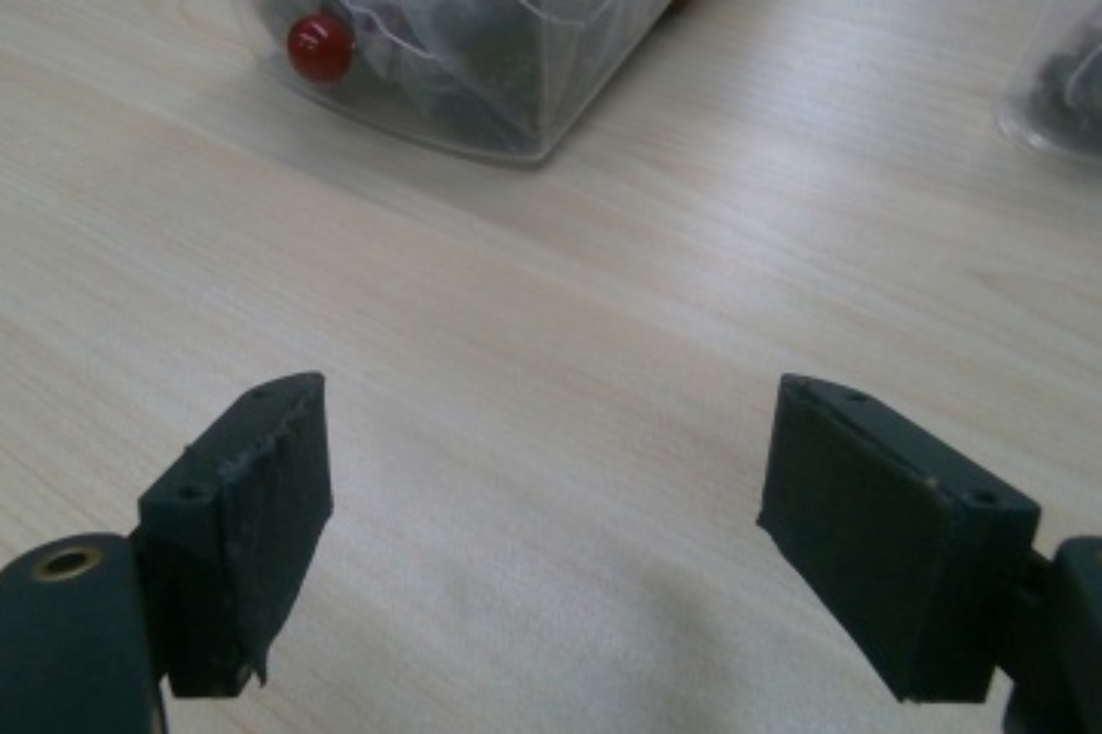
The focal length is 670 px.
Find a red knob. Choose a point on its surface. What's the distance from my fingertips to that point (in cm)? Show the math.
Where the fingertips would meet: pixel (538, 405), depth ≈ 11.2 cm
Red knob: pixel (316, 35), depth ≈ 17.5 cm
Ahead = object depth - fingertip depth = 17.5 - 11.2 = 6.3 cm
Right of the fingertips ≈ -5.3 cm
Down from the fingertips ≈ -9.4 cm
Straight-line distance = √(ahead² + right² + down²) = √(6.3² + (-5.3)² + (-9.4)²) = 12.5 cm
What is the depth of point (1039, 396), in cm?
15.2
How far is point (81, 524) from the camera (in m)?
0.131
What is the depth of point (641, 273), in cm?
17.4
